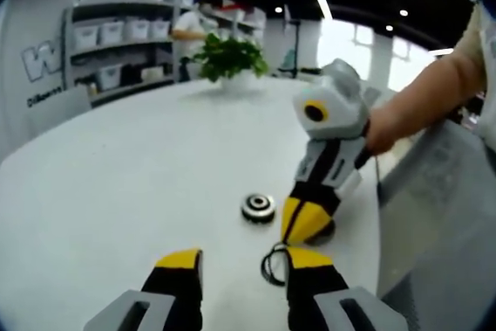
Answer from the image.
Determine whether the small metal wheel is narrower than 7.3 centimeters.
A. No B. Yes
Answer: B
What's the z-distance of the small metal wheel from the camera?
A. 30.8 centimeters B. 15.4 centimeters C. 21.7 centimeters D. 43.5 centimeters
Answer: C
